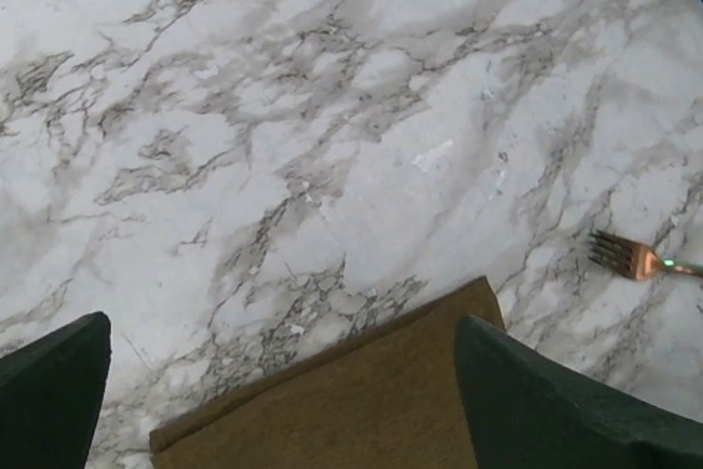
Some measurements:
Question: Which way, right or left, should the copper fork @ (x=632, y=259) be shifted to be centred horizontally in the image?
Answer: left

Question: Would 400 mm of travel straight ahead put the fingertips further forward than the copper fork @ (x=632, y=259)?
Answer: Yes

